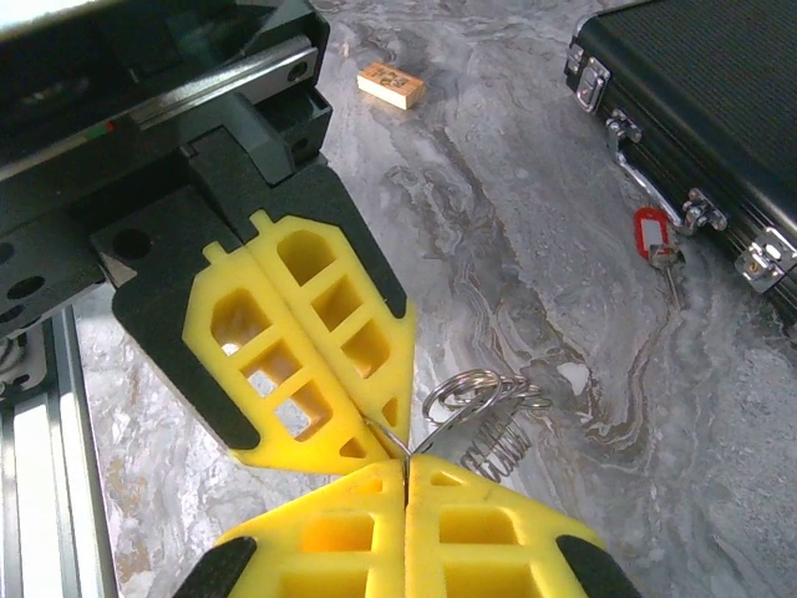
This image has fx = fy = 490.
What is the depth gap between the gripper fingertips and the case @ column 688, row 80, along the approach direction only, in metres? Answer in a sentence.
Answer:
Projected onto the approach axis, the distance from the fingertips to the case @ column 688, row 80 comes to 0.310 m.
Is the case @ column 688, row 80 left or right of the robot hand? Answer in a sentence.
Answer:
Relative to the end effector, the case @ column 688, row 80 falls on the right.
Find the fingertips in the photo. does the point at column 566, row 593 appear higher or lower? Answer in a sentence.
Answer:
In the photo, the point at column 566, row 593 appears lower than the fingertips.
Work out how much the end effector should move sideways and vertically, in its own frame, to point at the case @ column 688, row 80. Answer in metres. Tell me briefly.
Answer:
Move the gripper 0.207 m right and 0.067 m up.
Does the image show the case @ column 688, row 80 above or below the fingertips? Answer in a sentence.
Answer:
In the image, the case @ column 688, row 80 is above the fingertips.
